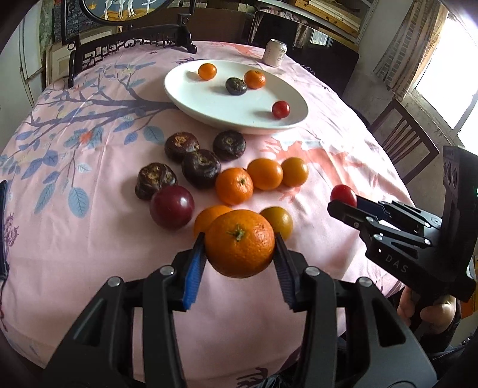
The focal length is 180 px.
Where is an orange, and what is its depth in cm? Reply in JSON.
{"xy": [239, 241], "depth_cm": 9.3}
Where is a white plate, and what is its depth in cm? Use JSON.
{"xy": [206, 101], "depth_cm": 27.0}
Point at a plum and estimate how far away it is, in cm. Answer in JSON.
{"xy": [171, 205], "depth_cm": 13.9}
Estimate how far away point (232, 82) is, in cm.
28.5
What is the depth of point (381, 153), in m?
0.334
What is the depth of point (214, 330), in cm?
11.4
